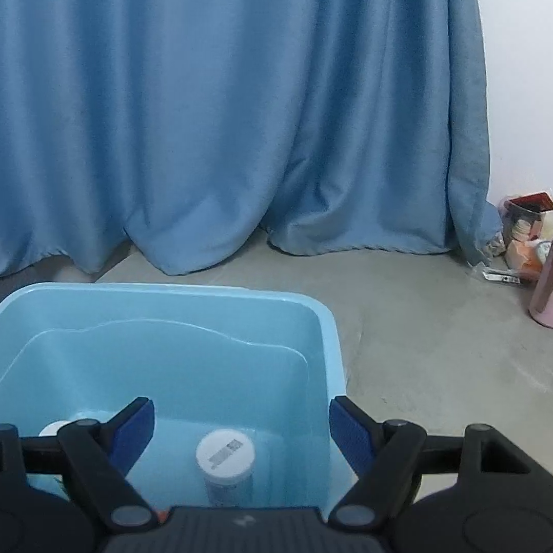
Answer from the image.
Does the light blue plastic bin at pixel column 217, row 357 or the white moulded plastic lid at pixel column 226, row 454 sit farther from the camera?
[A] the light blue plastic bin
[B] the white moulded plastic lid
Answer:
A
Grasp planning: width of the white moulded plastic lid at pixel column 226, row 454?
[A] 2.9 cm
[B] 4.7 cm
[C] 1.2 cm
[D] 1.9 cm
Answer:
B
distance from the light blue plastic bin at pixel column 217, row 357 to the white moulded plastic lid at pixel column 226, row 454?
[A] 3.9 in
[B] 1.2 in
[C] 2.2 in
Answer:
A
